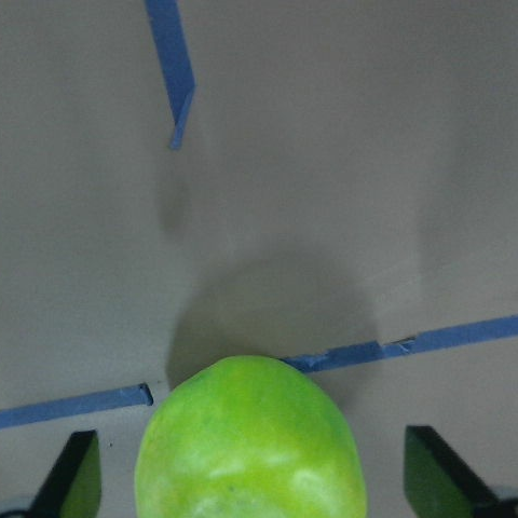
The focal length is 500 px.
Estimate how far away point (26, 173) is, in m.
0.179
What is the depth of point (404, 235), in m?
0.185
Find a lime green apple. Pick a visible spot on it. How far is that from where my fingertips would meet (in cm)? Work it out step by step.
Where the fingertips would meet: pixel (248, 439), depth ≈ 16.0 cm
Lime green apple: pixel (248, 441), depth ≈ 15.3 cm
Forward = object depth - fingertip depth = 15.3 - 16.0 = -0.7 cm
Right of the fingertips ≈ 0.0 cm
Down from the fingertips ≈ -0.2 cm
Straight-line distance = √(forward² + right² + down²) = √((-0.7)² + 0.0² + (-0.2)²) = 0.7 cm
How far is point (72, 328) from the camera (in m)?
0.204
